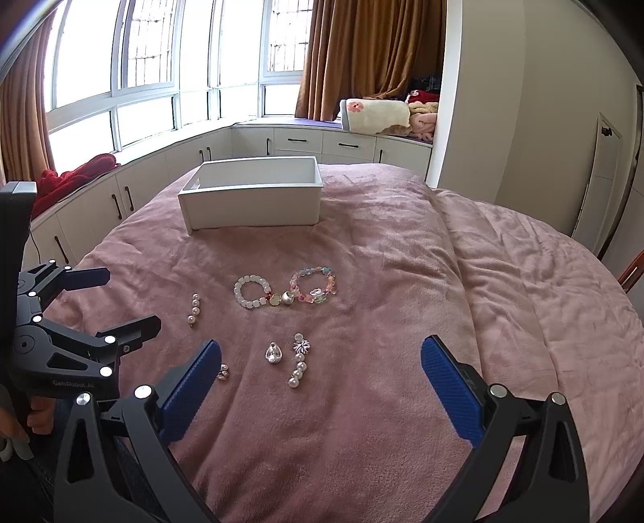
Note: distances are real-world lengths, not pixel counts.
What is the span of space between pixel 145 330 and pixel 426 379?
0.264 metres

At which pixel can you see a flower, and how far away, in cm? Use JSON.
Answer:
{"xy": [299, 364], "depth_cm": 27.0}

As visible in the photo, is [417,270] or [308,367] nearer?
[308,367]

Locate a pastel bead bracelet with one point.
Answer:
[313,283]

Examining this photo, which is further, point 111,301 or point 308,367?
point 111,301

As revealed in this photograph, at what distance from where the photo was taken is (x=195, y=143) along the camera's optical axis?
1.253m

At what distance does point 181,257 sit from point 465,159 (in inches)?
52.52

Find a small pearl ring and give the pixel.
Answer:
(222,372)

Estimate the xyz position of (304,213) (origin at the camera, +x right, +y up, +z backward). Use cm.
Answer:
(-3.6, 11.1, -49.7)

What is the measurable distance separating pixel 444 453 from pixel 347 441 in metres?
0.099

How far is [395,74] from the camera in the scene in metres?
1.380

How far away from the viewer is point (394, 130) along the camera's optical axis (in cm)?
134.8

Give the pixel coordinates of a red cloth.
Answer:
(77,173)

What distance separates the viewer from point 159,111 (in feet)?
4.673

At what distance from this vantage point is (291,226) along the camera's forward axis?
510 mm

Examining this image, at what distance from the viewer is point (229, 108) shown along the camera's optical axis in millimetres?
2026

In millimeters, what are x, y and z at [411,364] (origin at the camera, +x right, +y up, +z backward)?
(99, -108, -247)

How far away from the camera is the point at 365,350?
27.9 centimetres

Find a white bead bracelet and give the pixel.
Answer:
(251, 291)

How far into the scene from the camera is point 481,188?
1.127 meters

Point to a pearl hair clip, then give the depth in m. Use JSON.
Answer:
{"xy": [195, 308], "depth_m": 0.326}

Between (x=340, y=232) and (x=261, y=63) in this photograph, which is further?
(x=261, y=63)

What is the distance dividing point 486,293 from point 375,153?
4.491ft
